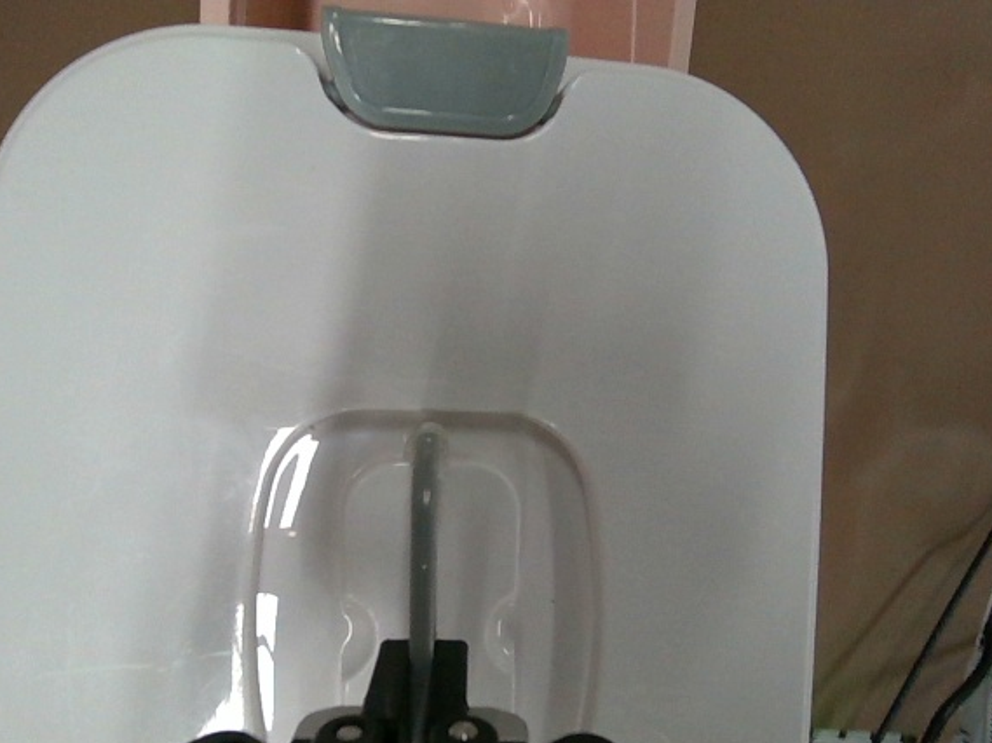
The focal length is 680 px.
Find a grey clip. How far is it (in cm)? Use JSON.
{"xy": [410, 74], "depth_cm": 15.8}
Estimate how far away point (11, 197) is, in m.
0.150
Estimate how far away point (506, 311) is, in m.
0.177
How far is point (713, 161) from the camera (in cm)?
17.0
